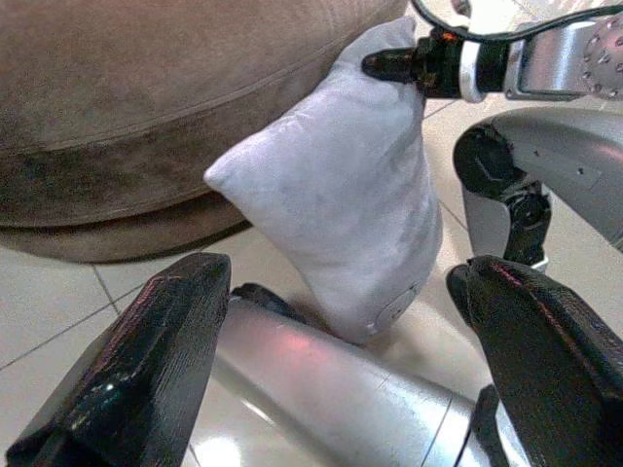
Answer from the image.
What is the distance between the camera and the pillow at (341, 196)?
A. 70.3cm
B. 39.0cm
B
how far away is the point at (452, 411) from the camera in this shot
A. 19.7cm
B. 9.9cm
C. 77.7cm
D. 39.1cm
A
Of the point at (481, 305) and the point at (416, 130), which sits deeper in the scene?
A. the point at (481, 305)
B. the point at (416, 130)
B
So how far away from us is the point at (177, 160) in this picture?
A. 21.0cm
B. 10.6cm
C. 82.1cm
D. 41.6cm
D
